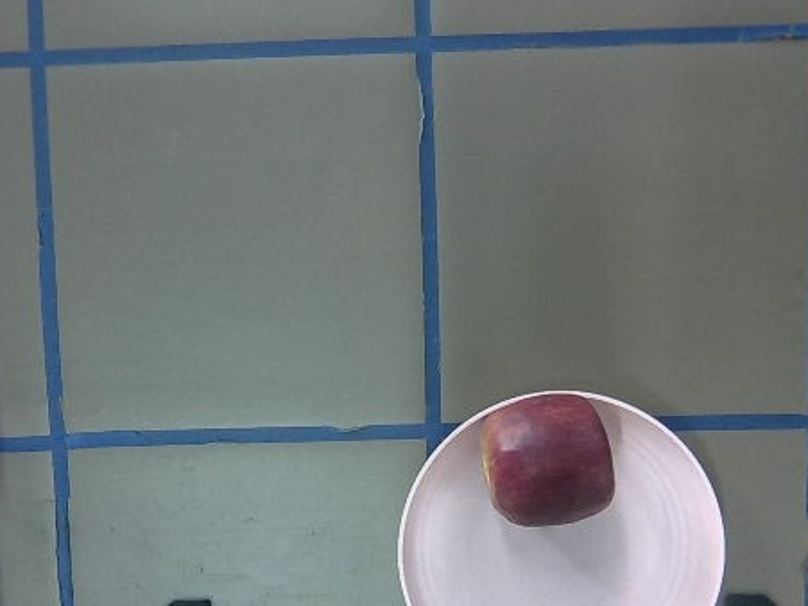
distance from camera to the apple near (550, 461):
45.2 centimetres
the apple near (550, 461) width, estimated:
7.2 centimetres
